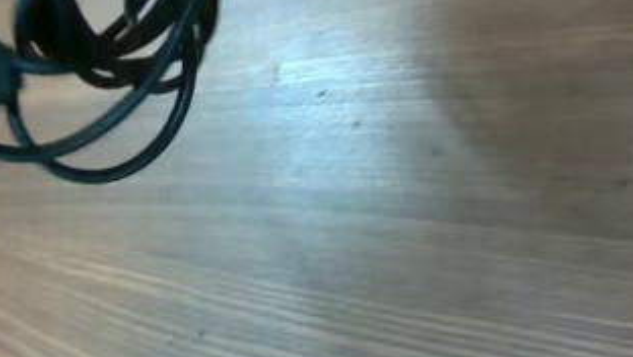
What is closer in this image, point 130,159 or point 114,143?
point 130,159

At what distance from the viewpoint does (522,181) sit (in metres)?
0.332

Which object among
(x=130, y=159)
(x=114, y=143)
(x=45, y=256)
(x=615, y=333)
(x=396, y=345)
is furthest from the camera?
(x=45, y=256)

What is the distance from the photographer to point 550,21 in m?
0.328

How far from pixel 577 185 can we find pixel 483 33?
8.9 centimetres

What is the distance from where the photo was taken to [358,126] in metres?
0.384

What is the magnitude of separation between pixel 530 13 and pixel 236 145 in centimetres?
19.7

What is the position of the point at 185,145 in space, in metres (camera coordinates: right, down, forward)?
(-0.094, -0.024, 0.464)

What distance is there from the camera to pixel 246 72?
435 mm

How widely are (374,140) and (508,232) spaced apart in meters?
0.088

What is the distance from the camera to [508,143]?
0.337 metres

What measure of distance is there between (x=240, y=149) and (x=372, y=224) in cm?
10.9

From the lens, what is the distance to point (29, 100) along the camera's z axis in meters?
0.585

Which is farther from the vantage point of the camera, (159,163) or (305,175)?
(159,163)

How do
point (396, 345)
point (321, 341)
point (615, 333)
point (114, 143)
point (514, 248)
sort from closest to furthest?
point (615, 333) < point (514, 248) < point (396, 345) < point (321, 341) < point (114, 143)

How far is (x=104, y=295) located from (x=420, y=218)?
0.277m

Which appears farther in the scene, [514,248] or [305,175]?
[305,175]

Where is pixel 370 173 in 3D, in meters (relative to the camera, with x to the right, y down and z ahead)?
(0.029, -0.003, 0.379)

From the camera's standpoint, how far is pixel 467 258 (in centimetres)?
34.6

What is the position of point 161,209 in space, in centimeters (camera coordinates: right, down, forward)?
(-11.5, 2.3, 47.6)

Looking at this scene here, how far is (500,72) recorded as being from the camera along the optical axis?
0.341 metres

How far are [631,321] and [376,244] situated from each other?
0.418ft

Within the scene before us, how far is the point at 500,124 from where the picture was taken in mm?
339
